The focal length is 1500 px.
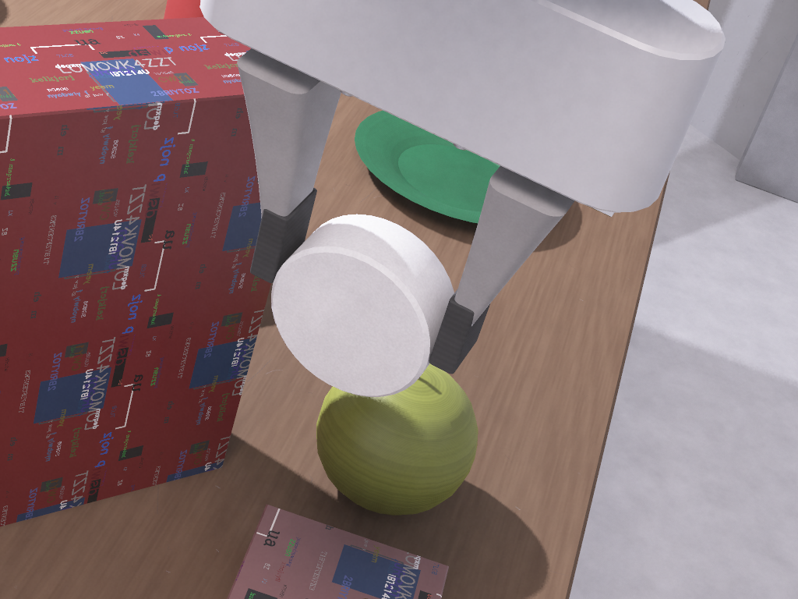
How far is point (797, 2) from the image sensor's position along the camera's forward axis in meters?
3.088

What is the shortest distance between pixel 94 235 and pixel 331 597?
0.589ft

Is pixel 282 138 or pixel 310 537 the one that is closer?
pixel 282 138

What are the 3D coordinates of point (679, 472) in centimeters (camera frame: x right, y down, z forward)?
(42.6, 26.2, 228.2)

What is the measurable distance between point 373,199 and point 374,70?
1.890ft

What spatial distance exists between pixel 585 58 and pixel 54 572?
37.7cm

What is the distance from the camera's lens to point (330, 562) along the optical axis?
644 millimetres

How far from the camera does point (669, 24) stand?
36.4 cm

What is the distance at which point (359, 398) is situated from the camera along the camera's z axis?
689mm

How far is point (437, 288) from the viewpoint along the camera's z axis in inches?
17.45

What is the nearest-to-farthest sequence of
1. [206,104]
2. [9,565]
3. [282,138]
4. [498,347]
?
[282,138], [206,104], [9,565], [498,347]

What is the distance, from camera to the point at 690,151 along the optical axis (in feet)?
10.614

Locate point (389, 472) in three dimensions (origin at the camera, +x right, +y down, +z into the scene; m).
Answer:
(-0.004, 0.078, 0.681)

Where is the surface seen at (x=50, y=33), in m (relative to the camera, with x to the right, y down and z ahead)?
(-0.135, -0.103, 0.582)

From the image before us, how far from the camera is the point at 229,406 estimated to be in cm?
69.3

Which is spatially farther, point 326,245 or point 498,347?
point 498,347

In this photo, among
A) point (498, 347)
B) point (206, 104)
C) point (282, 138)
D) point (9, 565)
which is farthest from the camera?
point (498, 347)

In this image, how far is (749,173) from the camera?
124.36 inches

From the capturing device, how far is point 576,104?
0.369 meters

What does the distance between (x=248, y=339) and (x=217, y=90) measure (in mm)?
135

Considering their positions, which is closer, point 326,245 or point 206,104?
point 326,245

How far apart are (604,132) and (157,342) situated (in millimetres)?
314

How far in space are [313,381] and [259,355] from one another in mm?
33
